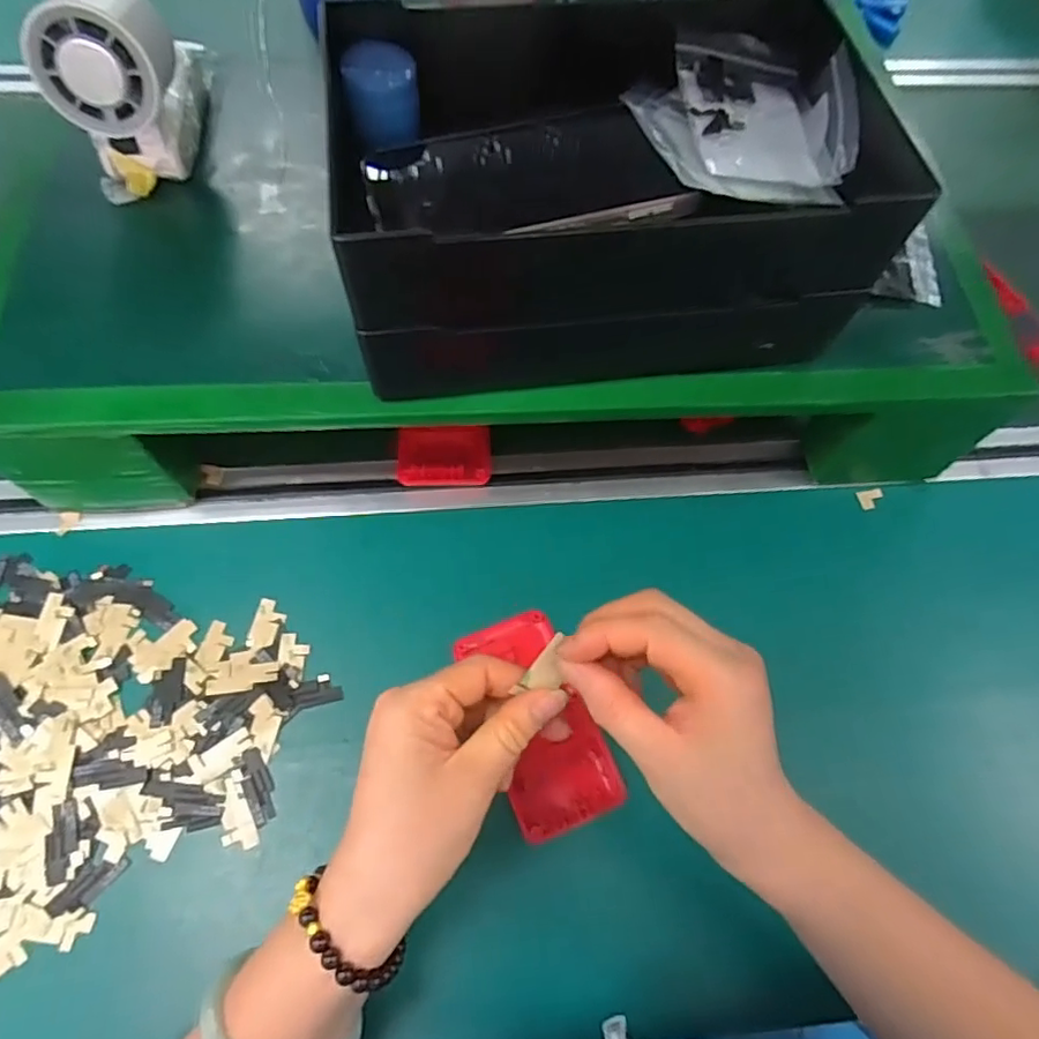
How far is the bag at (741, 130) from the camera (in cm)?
33.2
